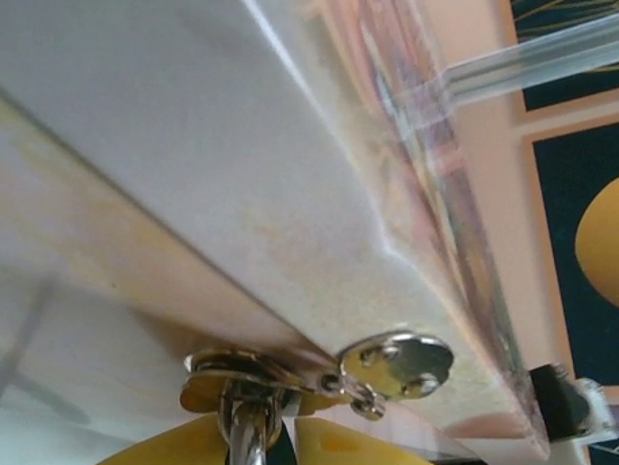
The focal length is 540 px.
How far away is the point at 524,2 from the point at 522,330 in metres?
0.383

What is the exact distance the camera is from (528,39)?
0.714m

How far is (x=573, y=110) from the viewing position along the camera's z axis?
71.2 cm

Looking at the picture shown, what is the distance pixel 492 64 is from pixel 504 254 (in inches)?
9.94

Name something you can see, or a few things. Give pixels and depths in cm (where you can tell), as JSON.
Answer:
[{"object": "hasp", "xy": [396, 364]}, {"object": "padlock", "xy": [248, 437], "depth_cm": 7.2}]

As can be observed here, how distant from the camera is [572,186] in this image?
0.691 metres

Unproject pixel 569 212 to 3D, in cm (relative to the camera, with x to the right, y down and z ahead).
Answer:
(31.5, -2.4, 68.5)

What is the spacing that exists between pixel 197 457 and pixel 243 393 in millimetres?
11

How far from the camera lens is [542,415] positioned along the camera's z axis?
0.180 metres

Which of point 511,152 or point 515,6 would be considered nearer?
point 515,6

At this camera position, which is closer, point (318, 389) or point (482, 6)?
point (318, 389)

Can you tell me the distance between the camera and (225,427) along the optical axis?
0.075 metres

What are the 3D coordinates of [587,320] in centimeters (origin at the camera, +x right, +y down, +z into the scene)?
(32.0, 10.3, 64.8)

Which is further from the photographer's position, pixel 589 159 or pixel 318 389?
pixel 589 159

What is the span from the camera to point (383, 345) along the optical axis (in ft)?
0.227

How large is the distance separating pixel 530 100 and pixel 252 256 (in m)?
0.764

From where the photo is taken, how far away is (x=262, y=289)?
61 mm

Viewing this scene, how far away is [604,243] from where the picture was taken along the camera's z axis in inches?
26.02
